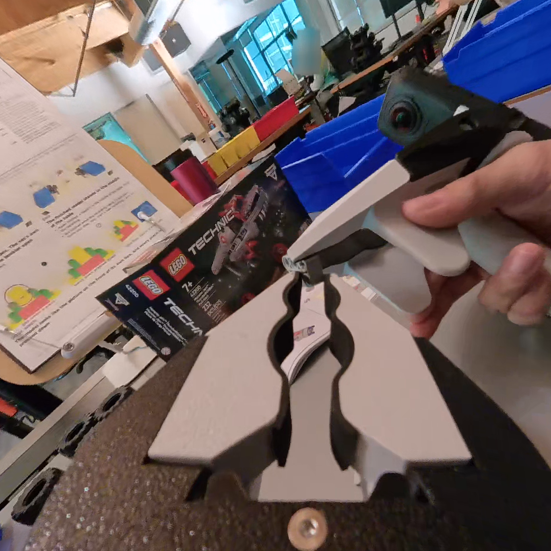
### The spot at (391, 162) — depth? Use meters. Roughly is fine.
0.15 meters

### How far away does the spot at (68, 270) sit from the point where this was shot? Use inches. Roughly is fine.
19 inches

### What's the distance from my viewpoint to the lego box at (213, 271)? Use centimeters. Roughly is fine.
43 centimeters

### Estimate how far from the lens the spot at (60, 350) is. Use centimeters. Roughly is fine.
45 centimeters

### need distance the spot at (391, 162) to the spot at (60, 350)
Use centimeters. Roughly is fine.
47 centimeters

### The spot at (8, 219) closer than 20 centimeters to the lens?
no

